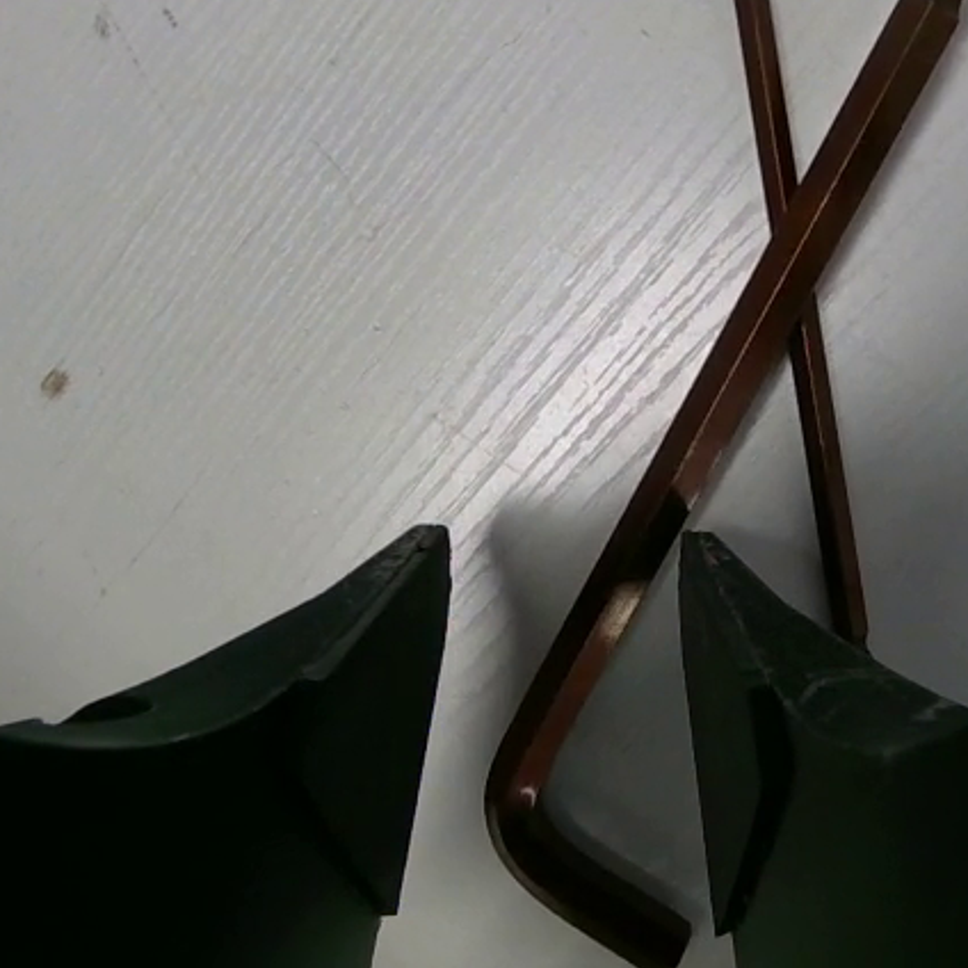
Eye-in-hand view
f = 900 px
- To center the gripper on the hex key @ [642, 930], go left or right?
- For the hex key @ [642, 930], it's right.
